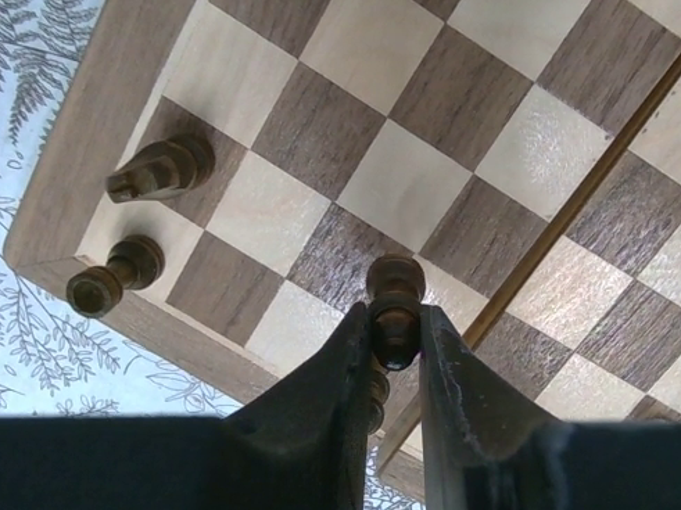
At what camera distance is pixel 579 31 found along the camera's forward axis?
156 millimetres

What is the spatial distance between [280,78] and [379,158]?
0.036 meters

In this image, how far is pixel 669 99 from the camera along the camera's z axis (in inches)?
6.19

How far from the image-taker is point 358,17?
6.49 inches

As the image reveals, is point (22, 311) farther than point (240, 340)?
Yes

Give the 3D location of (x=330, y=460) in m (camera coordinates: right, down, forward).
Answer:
(-0.001, 0.020, 0.059)

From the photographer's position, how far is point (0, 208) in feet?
0.764

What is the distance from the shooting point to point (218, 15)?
171 millimetres

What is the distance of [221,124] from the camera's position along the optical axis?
182 millimetres

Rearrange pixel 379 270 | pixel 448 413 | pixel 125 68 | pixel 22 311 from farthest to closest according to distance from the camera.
pixel 22 311
pixel 125 68
pixel 379 270
pixel 448 413

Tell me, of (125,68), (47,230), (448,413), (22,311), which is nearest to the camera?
(448,413)

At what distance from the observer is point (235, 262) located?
0.646 ft

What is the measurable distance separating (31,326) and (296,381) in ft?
0.634

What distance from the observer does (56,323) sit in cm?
24.7

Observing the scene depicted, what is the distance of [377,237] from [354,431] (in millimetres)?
110

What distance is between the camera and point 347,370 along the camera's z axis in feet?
0.320

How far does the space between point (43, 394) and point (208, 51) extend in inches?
6.57

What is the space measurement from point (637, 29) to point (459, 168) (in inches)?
2.39

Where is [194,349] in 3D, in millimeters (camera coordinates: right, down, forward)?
(-49, 32, 211)

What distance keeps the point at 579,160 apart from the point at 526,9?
45mm

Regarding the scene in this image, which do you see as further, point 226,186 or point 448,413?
point 226,186

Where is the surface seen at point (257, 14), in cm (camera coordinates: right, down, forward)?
(-2.3, -6.7, 16.9)

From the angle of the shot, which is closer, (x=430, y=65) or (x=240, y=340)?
(x=430, y=65)
